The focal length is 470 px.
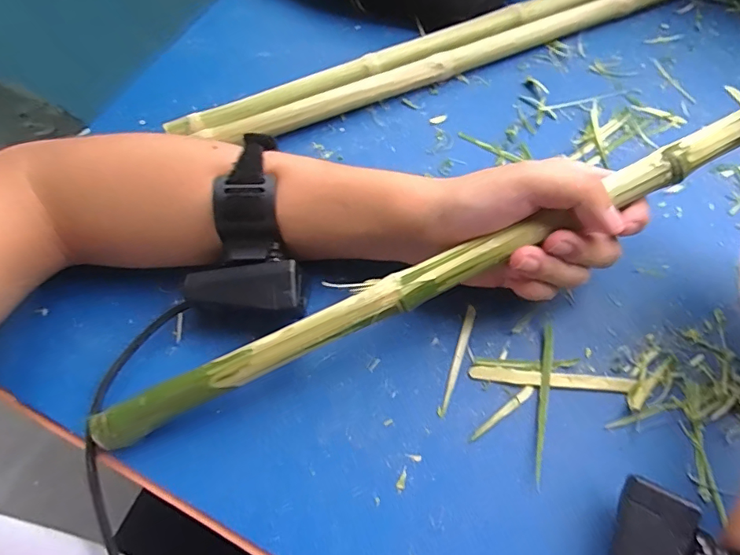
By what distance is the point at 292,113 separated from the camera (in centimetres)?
38.1

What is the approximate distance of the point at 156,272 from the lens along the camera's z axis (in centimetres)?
33.4

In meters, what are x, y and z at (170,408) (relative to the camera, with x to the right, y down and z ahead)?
(-0.109, 0.072, 0.271)

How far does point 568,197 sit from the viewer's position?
0.780 ft

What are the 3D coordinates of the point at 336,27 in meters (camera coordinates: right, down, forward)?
(-0.031, -0.238, 0.453)

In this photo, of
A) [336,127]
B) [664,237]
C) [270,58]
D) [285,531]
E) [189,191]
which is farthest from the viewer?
[270,58]

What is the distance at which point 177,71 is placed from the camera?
434mm

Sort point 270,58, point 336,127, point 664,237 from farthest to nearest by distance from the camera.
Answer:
point 270,58, point 336,127, point 664,237

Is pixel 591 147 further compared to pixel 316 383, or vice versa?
pixel 591 147

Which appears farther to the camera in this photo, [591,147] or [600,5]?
[600,5]

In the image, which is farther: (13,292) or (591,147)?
(591,147)

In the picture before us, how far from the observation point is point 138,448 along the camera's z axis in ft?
0.946

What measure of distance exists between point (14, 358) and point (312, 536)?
0.729 feet

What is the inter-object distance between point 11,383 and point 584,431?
13.78 inches

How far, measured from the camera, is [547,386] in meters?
0.278

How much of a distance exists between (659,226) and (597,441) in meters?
0.164

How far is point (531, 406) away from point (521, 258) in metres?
0.092

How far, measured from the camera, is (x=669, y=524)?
0.206 meters

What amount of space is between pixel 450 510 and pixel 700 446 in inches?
5.84

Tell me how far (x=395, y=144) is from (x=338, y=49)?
0.133 meters

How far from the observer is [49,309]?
1.104 feet

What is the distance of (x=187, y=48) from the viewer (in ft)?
1.470

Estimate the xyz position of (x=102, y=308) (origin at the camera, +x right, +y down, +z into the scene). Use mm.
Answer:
(-176, 21, 332)
